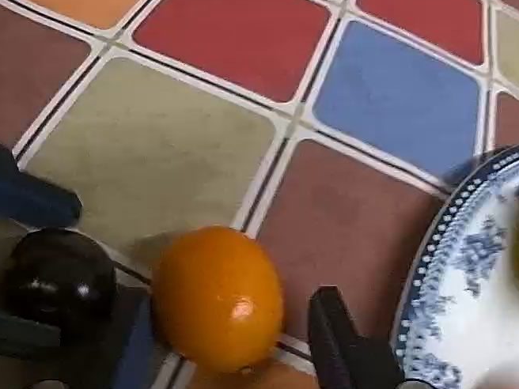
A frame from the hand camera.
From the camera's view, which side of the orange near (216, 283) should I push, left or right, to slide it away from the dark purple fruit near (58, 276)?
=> left
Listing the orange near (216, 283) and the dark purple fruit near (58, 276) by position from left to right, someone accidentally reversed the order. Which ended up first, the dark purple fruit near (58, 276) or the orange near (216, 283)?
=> the orange
